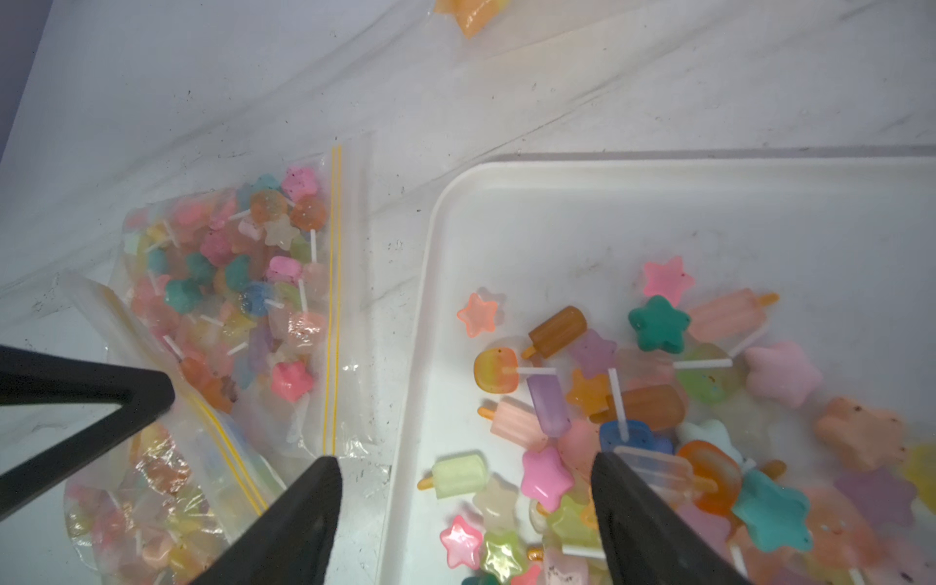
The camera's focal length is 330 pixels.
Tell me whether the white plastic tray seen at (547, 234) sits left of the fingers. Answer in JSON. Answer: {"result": false}
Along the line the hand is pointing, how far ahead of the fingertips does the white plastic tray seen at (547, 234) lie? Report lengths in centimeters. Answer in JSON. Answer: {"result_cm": 10.5}
